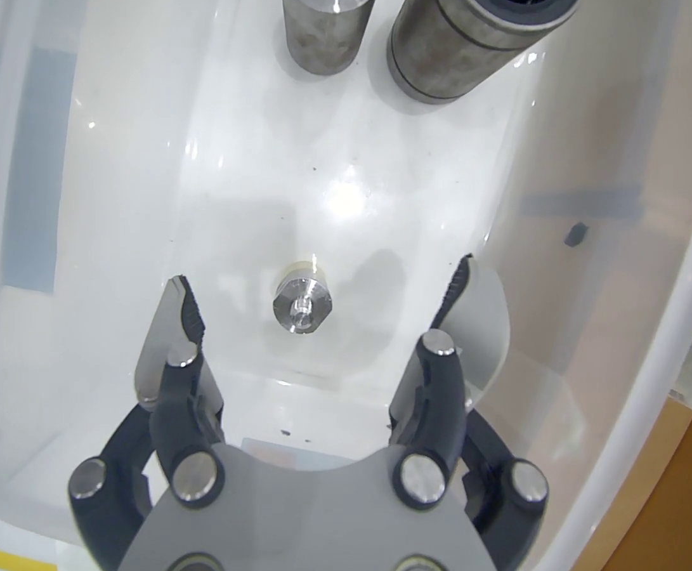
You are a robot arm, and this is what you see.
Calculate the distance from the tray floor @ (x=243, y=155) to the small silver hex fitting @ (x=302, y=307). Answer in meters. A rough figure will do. 0.09
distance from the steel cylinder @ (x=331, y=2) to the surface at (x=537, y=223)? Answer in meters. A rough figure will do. 0.13
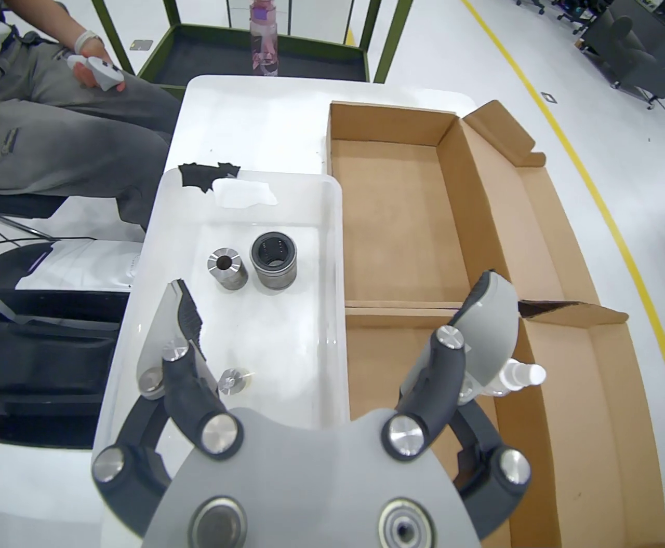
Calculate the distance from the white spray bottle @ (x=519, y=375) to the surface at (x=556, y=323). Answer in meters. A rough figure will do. 0.18
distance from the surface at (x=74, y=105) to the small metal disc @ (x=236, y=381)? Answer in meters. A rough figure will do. 0.69
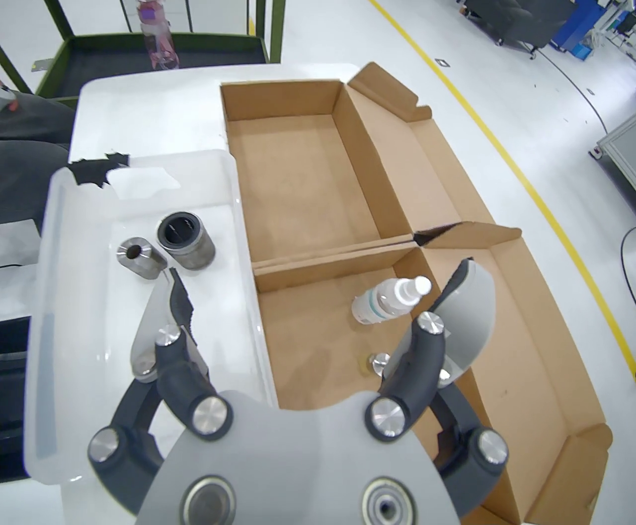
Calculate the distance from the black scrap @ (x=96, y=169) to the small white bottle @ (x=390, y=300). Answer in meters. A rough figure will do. 0.35
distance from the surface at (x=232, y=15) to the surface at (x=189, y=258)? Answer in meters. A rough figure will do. 1.96
